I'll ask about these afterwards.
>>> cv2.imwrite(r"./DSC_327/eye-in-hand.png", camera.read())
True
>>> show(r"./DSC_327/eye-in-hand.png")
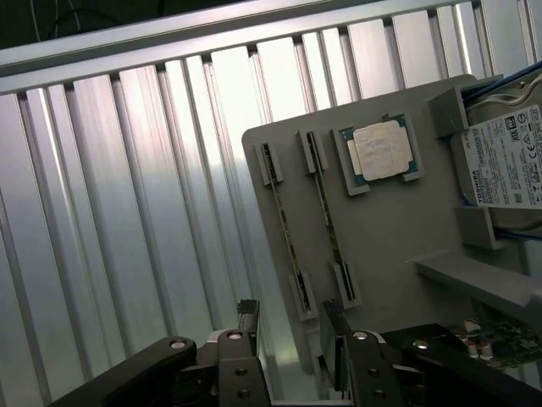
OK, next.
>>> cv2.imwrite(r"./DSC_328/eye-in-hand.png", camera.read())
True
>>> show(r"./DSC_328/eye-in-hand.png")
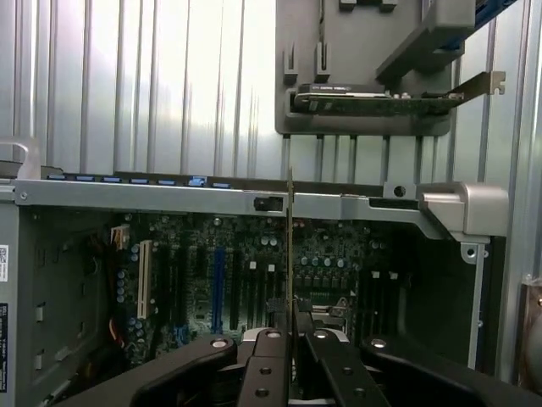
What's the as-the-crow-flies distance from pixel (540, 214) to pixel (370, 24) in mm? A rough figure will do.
A string stretched from pixel (540, 214) to pixel (370, 24) would measure 310 mm.
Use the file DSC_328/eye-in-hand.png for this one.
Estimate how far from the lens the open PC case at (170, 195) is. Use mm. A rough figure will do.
Along the camera's viewing axis, the open PC case at (170, 195) is 226 mm out.
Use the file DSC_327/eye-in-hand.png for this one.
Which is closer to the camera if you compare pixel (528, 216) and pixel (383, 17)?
Between pixel (528, 216) and pixel (383, 17), the one that comes first in depth is pixel (528, 216).
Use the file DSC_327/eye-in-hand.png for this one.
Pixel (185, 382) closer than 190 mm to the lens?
yes
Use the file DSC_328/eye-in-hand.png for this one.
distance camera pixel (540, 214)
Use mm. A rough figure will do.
Pixel (540, 214) lies at roughly 406 mm from the camera.
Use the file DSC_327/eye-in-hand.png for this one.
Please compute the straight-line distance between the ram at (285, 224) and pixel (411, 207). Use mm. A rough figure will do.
Measured point to point, the ram at (285, 224) and pixel (411, 207) are 108 mm apart.
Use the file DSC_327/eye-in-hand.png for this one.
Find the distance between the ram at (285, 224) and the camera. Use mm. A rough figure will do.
The ram at (285, 224) sits 276 mm from the camera.
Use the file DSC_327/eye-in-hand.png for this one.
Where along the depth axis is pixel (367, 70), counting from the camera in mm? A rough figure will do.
Measured from the camera, pixel (367, 70) is 286 mm away.
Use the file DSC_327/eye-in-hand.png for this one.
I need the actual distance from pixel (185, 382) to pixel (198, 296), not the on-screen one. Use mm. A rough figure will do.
The vector from pixel (185, 382) to pixel (198, 296) has a length of 198 mm.
